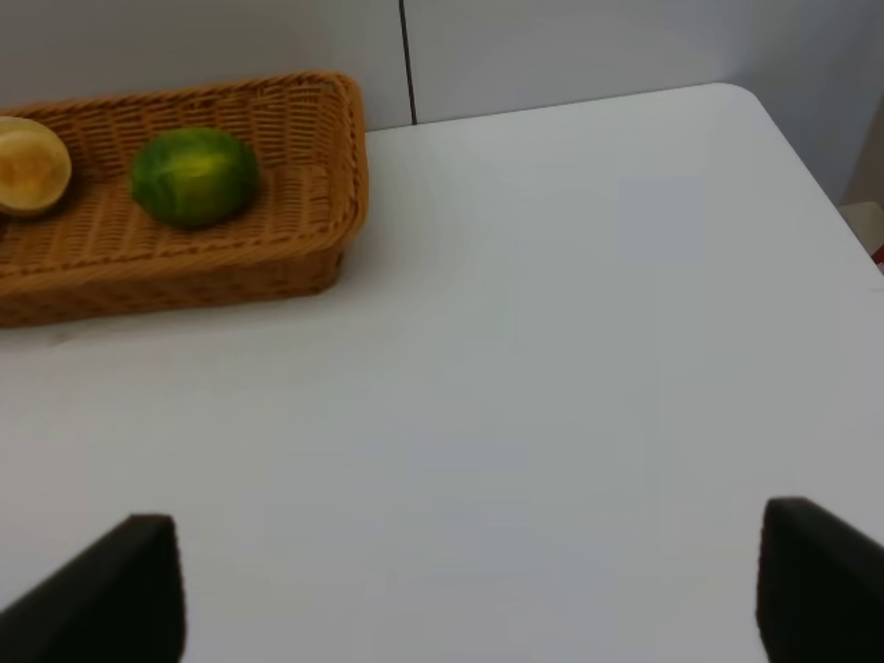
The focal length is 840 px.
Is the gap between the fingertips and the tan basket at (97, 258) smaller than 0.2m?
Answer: No.
